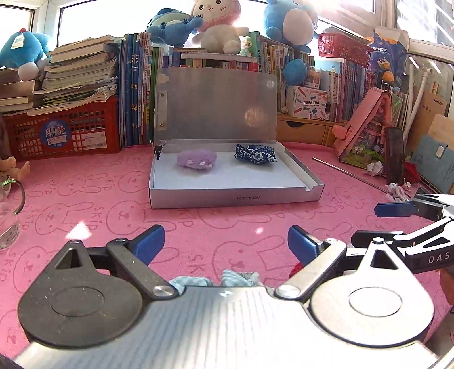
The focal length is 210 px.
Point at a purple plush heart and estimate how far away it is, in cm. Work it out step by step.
Location: (197, 159)
Opposite edges: (177, 157), (216, 160)
Size in pixels = sqrt((216 - 177)^2 + (160 - 157)^2) = 39 px
Real size ≈ 8.2 cm
Depth = focal length * real size / size in pixels = 210 * 8.2 / 39 = 44.2 cm
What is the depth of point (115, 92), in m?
0.425
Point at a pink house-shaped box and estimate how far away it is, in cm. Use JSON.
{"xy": [366, 134], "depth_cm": 51.2}
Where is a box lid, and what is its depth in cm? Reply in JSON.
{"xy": [216, 104], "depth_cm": 51.0}
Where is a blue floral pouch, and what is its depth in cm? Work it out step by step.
Location: (255, 153)
Opposite edges: (234, 153), (275, 155)
Size in pixels = sqrt((275 - 234)^2 + (155 - 153)^2) = 41 px
Real size ≈ 9.1 cm
Depth = focal length * real size / size in pixels = 210 * 9.1 / 41 = 46.6 cm
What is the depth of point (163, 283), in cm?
6.3
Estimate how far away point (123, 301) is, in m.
0.049
